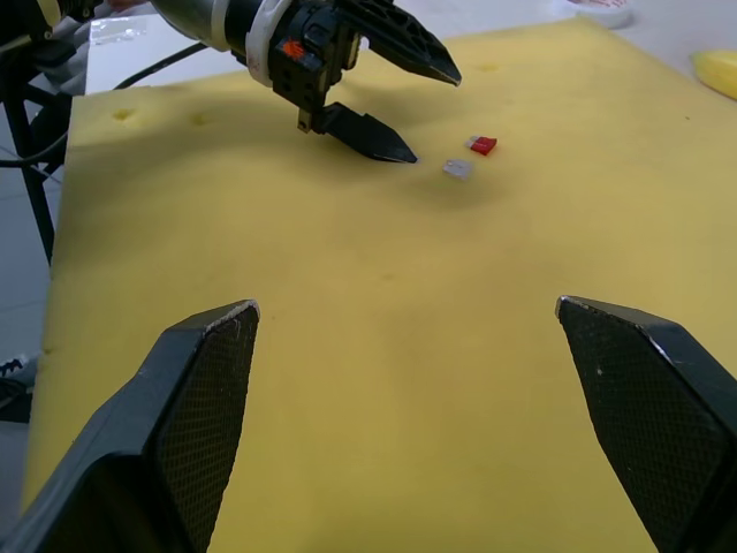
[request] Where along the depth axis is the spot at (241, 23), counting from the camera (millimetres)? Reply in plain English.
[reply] The spot at (241, 23) appears at a camera distance of 269 millimetres.
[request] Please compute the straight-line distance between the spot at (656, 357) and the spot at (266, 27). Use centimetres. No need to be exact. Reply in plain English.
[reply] The real-world distance between the spot at (656, 357) and the spot at (266, 27) is approximately 26 centimetres.
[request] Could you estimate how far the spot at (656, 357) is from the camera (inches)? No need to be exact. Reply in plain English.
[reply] From the viewpoint of this photo, the spot at (656, 357) is 3 inches away.
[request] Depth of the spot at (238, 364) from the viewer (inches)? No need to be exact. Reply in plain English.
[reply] The z-distance from the camera to the spot at (238, 364) is 4 inches.
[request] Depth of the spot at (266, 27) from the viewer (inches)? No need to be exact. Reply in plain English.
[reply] Along the camera's viewing axis, the spot at (266, 27) is 10 inches out.
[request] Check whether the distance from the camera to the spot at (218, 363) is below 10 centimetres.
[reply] yes
